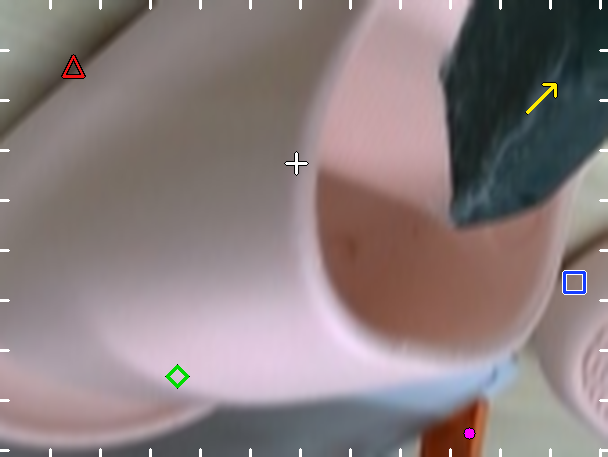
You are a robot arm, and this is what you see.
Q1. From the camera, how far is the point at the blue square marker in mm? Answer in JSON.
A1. {"result_mm": 284}

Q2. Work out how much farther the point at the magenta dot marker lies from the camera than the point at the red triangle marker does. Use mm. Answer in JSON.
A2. {"result_mm": 165}

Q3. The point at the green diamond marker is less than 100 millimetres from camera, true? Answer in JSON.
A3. {"result": false}

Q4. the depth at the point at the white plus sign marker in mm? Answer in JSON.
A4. {"result_mm": 104}

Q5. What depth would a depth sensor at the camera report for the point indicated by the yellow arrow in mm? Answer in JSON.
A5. {"result_mm": 70}

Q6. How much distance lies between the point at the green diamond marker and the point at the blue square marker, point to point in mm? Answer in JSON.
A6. {"result_mm": 178}

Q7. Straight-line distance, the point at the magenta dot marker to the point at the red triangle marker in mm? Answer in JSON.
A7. {"result_mm": 244}

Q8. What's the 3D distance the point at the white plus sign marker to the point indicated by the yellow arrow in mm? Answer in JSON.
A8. {"result_mm": 42}

